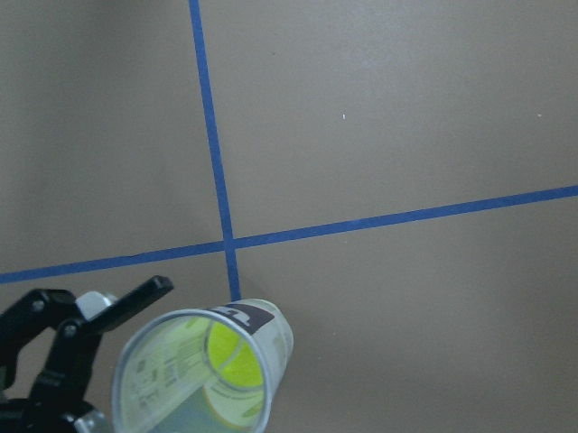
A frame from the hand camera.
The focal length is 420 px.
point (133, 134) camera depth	16.7in
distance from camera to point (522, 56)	16.7in
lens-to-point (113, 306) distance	9.3in
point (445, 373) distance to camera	15.6in
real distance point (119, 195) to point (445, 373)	14.3in
